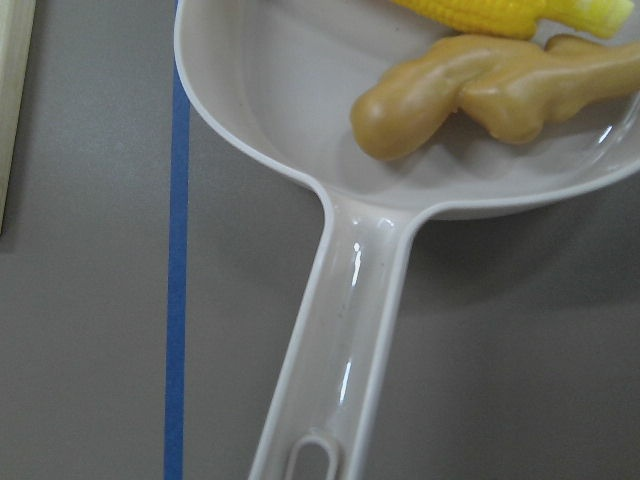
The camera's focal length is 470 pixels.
Q1. What is the depth value of the point at <331, 325>? I need it in centimeters.
A1. Roughly 16.3 centimeters.

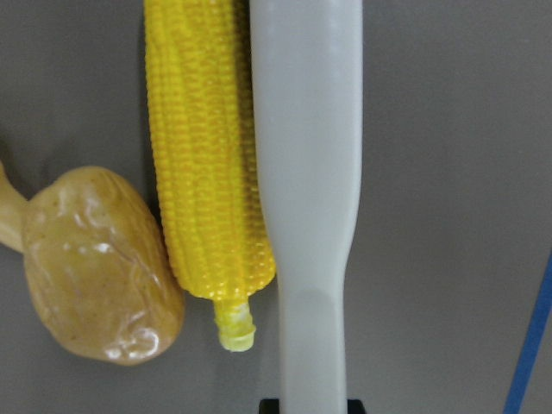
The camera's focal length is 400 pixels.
Q2. What is the depth value of the point at <160, 373>? I need it in centimeters.
A2. Roughly 22.3 centimeters.

